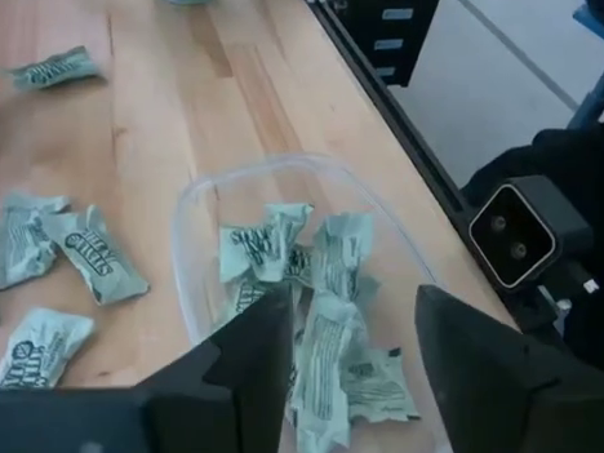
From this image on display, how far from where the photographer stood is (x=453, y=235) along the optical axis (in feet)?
0.82

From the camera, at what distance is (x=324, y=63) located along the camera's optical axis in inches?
13.53

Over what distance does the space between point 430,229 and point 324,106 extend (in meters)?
0.12

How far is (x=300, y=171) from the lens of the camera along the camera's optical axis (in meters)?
0.27

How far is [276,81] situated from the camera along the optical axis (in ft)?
1.05

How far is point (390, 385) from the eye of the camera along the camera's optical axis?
7.24 inches

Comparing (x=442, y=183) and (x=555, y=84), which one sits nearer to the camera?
(x=442, y=183)

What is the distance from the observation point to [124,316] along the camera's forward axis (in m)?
0.20

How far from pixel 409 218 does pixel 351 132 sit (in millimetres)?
81

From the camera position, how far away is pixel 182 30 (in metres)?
0.35

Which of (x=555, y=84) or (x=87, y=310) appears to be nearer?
(x=87, y=310)

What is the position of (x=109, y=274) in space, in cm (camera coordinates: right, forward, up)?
(-8.8, 19.5, -2.2)

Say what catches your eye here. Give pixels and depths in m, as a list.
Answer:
- table (20, 245): 0.205 m

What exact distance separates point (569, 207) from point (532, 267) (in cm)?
3.5

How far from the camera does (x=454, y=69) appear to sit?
1.99 m

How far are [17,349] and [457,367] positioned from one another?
6.99 inches

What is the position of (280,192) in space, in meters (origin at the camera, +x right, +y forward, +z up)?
(-0.013, 0.253, 0.020)

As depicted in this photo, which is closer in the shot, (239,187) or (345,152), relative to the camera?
(239,187)
